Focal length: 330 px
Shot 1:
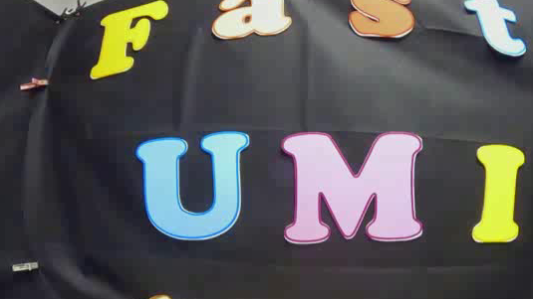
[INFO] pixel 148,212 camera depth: 902 mm
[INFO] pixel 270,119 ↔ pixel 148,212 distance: 464 mm
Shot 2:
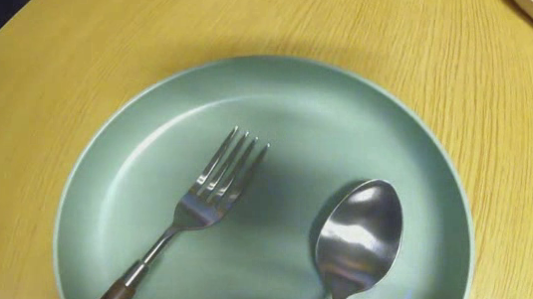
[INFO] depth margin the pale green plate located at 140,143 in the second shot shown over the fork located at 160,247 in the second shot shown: 25 mm
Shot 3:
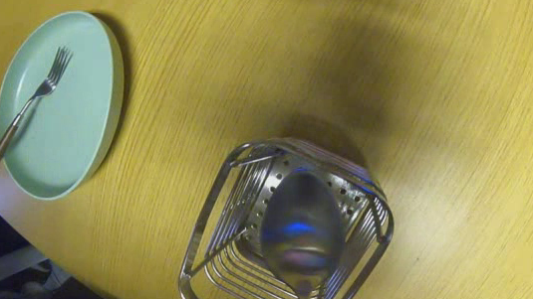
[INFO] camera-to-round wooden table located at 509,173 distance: 182 mm
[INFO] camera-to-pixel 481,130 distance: 188 mm
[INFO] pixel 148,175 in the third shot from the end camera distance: 921 mm
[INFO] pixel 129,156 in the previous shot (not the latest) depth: 173 mm
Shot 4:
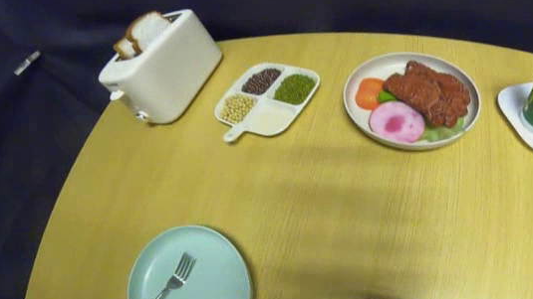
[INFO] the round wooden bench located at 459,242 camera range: 313 mm
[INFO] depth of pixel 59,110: 967 mm
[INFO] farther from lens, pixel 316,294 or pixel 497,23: pixel 497,23
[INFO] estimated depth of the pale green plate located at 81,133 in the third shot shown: 277 mm
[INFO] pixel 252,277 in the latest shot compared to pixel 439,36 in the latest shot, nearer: pixel 252,277 in the latest shot
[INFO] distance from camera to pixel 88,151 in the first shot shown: 982 mm
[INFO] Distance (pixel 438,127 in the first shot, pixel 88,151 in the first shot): 1077 mm
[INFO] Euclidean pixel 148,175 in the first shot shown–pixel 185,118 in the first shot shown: 214 mm
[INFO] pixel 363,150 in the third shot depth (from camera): 212 mm
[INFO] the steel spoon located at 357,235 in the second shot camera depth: 143 mm
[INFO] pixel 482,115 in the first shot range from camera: 815 mm
